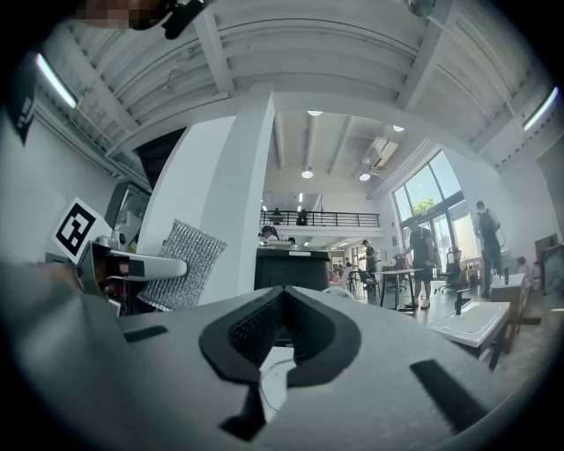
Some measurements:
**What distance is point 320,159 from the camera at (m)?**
Somewhere near 5.916 m.

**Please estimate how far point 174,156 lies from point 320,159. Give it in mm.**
Just about 6088 mm.

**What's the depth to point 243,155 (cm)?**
The camera is 63.1 cm from point 243,155.

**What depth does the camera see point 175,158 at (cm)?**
Roughly 103.4 cm from the viewpoint.

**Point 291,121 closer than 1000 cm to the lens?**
yes

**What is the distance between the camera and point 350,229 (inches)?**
Maybe 243.8 in.

